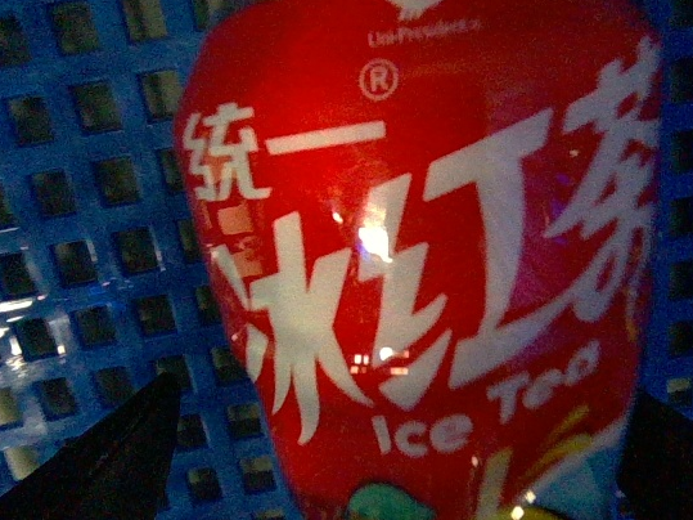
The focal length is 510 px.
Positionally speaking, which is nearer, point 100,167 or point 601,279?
point 601,279

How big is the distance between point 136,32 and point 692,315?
0.13 m

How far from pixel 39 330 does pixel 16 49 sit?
55mm

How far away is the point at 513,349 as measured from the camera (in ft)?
0.20

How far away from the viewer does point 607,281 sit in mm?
65

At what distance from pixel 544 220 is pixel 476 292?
0.039 ft

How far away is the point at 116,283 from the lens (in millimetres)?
106

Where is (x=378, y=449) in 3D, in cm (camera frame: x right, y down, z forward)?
(0.4, 2.5, 6.6)

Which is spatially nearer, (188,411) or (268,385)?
(268,385)

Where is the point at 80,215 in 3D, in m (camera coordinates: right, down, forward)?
(-0.054, -0.009, 0.103)

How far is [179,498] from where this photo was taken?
11.8 cm

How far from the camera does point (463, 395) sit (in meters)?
0.06

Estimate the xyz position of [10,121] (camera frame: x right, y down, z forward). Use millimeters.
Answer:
(-65, -27, 98)

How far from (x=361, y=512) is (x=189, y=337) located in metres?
0.06

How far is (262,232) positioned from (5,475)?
0.10m

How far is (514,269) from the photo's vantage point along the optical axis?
61mm

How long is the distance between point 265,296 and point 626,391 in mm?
52

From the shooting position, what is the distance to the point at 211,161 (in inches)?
2.62

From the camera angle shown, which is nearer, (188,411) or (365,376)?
(365,376)

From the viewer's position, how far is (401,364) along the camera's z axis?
0.06 metres

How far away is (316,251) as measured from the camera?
6.2 cm
